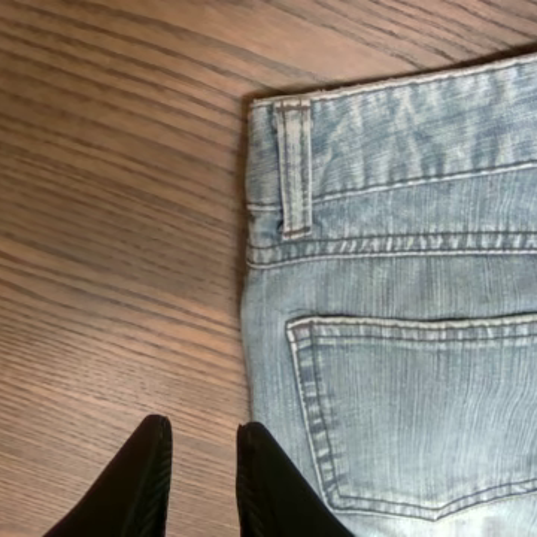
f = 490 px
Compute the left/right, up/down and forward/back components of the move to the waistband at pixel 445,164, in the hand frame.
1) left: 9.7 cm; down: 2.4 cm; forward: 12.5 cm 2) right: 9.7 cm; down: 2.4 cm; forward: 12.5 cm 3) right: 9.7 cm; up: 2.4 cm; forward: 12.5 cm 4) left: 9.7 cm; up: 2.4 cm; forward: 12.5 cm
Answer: 3)
